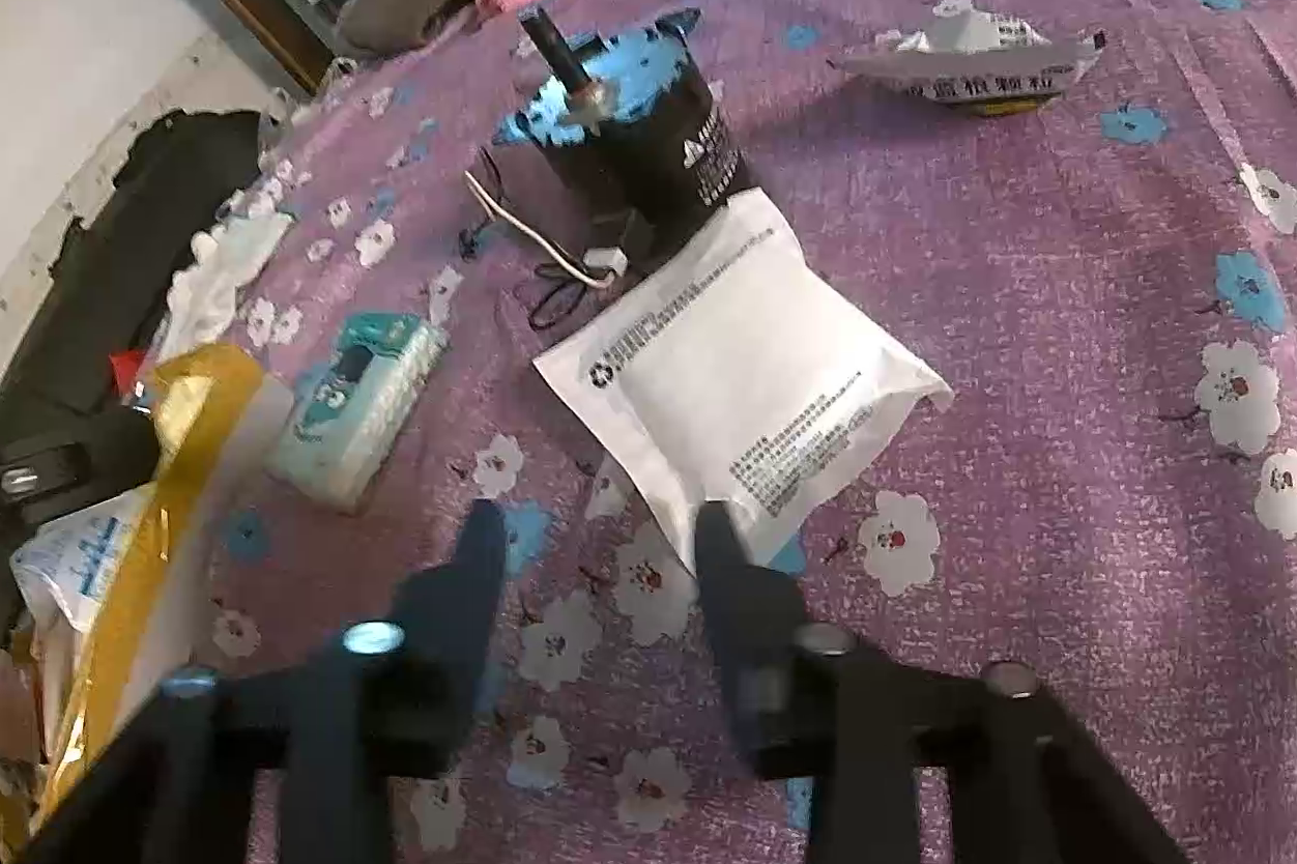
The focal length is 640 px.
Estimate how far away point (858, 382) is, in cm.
13.0
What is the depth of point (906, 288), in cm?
14.3
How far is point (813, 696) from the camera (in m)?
0.071
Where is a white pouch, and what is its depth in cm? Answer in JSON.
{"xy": [735, 377], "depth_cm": 13.9}
